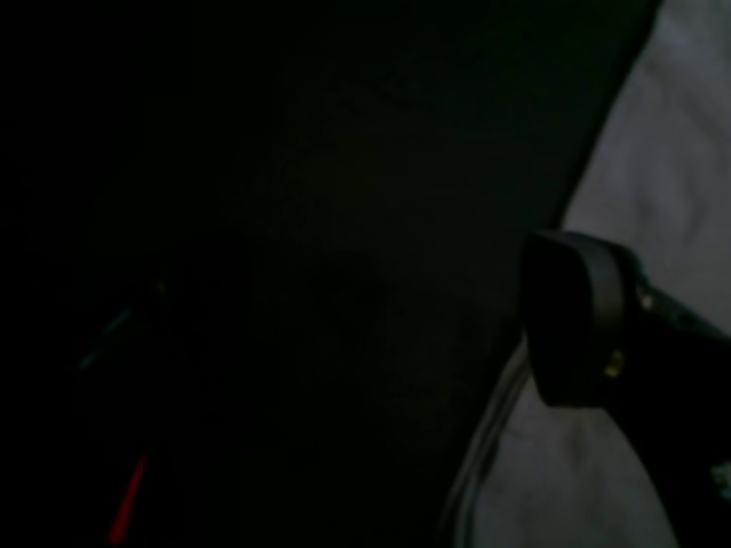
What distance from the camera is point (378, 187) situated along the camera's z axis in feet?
0.611

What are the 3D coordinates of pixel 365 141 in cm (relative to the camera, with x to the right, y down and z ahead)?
(0.0, -5.9, 18.5)

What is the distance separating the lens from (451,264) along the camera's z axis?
0.190 meters

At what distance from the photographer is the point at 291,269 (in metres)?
0.185

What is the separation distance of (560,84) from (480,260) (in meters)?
0.092

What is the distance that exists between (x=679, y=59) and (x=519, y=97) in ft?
0.287

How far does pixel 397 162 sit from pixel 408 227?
29 millimetres

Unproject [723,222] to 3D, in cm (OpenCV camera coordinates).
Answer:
(18.4, -2.7, 19.9)

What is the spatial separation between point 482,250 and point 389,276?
0.045 metres

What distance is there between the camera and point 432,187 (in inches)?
7.40

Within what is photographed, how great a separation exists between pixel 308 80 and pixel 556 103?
0.380 feet

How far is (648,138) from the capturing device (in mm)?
193

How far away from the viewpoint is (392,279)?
0.188 meters

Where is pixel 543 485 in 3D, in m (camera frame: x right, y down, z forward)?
(0.083, 0.098, 0.185)

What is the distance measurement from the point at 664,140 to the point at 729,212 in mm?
53

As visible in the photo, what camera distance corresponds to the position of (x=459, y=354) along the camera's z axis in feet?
0.626

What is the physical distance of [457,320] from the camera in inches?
7.50

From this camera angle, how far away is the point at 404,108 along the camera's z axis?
0.609 ft
